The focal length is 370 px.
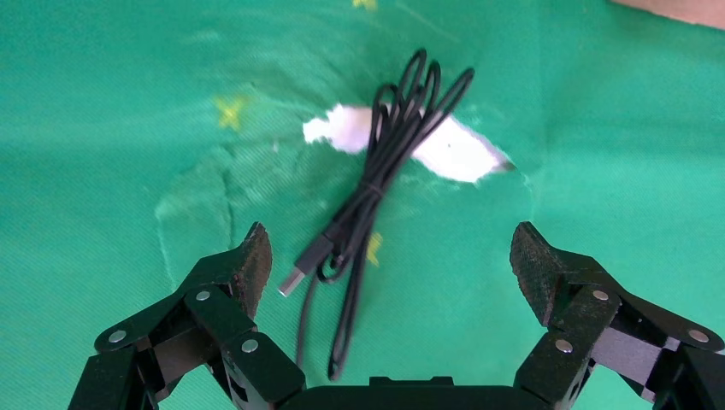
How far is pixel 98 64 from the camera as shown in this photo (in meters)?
0.17

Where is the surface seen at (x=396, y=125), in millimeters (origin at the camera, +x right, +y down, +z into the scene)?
(16, -43, 192)

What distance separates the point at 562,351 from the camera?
7.9 centimetres

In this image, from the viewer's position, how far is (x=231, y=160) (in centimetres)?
18.1

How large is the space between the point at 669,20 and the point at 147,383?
1.080 feet

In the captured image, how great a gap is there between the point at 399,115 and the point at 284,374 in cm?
14.7

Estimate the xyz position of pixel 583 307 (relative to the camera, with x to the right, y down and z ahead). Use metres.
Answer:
(0.055, 0.025, 0.093)

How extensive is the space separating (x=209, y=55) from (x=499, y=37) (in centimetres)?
15.5

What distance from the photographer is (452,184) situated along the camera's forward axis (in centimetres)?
20.8

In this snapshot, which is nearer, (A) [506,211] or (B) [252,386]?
(B) [252,386]

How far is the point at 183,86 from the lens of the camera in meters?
0.18

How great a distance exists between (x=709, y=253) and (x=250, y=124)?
307 millimetres

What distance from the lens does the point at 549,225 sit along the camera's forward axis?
22.3 cm

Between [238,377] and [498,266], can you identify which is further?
[498,266]

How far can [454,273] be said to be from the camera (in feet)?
0.69

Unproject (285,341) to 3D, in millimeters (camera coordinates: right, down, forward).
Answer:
(-42, 70, 196)

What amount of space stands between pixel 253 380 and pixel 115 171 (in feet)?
0.47

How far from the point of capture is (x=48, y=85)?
0.17 m

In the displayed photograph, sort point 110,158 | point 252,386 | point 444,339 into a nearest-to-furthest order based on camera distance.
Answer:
1. point 252,386
2. point 110,158
3. point 444,339

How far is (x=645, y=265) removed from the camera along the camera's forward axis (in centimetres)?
24.0

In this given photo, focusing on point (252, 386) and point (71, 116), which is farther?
point (71, 116)

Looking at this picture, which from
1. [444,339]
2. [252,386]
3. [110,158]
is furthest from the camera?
[444,339]

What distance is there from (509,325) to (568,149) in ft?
0.36
